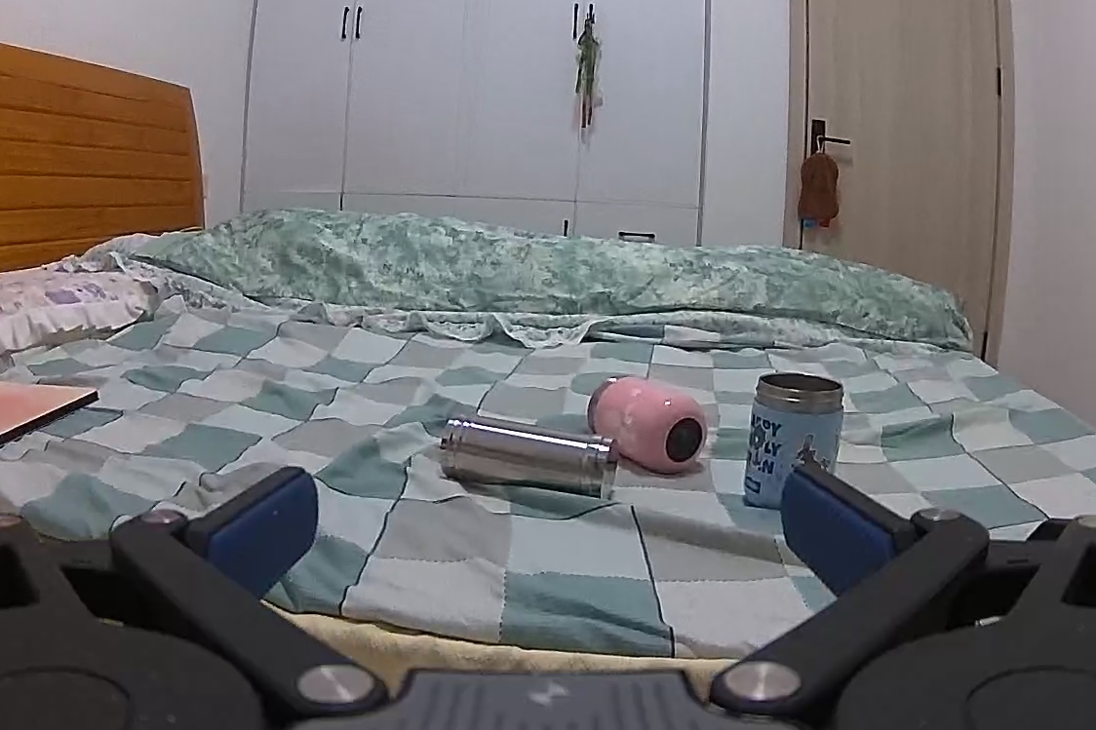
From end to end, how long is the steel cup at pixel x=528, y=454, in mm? Estimated 159 millimeters.
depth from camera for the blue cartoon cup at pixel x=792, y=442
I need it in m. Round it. The depth is 0.58 meters.
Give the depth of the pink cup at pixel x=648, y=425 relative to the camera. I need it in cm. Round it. Roughly 69 centimeters.
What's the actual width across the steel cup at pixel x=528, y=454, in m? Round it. roughly 0.05 meters
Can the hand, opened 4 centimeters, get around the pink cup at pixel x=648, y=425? No
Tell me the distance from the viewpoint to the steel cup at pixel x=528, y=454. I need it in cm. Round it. Its depth is about 62 centimeters.
